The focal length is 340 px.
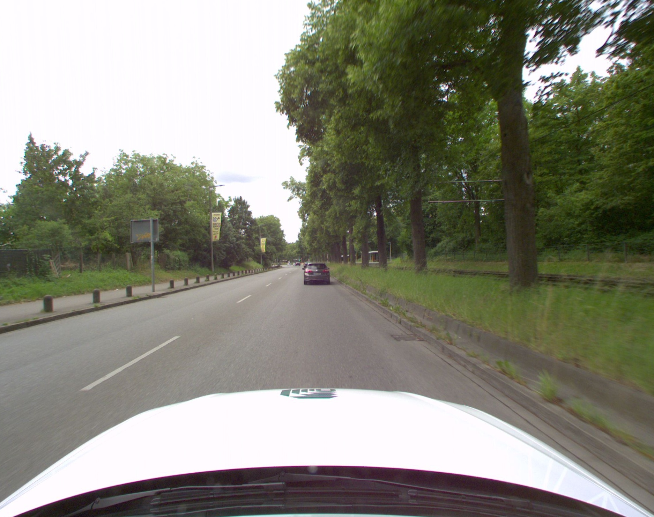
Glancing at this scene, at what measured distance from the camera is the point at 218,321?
857 cm

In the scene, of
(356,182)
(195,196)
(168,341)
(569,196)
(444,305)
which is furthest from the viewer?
(195,196)

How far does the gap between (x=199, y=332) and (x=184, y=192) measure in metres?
37.2

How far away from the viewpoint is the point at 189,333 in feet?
23.5

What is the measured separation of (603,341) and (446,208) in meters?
44.1

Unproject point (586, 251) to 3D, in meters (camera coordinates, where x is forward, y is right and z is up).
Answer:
(23.79, 17.13, 0.43)

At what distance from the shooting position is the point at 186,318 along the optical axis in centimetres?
908

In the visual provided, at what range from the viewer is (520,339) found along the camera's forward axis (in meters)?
4.81

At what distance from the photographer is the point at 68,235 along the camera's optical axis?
57.4 ft

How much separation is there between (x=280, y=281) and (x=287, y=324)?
16941 millimetres

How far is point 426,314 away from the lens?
7769 mm

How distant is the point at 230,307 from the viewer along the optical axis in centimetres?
1112

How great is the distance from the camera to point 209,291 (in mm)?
18633

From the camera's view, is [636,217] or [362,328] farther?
[636,217]

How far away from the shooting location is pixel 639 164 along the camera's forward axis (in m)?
19.4

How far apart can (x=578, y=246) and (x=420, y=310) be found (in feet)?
75.3

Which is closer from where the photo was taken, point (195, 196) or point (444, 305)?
point (444, 305)

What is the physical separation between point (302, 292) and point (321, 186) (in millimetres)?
5118

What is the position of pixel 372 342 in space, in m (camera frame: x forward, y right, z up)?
(6.35, 0.82, -1.55)

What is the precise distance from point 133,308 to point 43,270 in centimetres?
827

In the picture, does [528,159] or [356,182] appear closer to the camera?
[528,159]

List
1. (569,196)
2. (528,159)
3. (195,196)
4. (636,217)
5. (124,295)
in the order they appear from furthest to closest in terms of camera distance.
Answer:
(195,196) → (569,196) → (636,217) → (124,295) → (528,159)

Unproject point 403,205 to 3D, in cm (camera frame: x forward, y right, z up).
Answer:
(1870, 406, 281)
